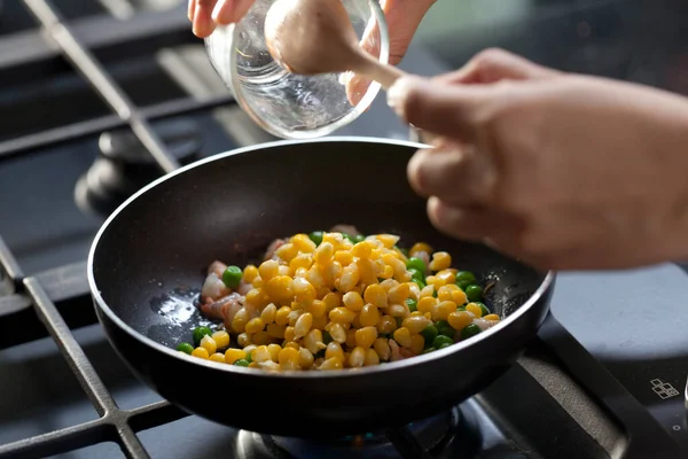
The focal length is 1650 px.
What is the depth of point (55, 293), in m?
0.899
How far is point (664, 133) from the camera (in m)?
0.642
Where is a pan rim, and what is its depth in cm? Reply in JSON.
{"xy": [287, 373], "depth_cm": 70.7}
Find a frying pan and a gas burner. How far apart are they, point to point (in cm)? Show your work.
Frying pan: at (240, 234), depth ≈ 92.0 cm
Gas burner: at (131, 164), depth ≈ 103.6 cm
Offset across the image ≈ 8.7 cm
Depth offset = 103.6 - 92.0 = 11.6 cm
Straight-line distance = sqrt(offset across the image^2 + depth offset^2) = sqrt(8.7^2 + 11.6^2) = 14.5 cm
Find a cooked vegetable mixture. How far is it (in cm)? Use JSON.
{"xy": [337, 304], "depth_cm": 81.7}
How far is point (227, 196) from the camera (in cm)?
90.9
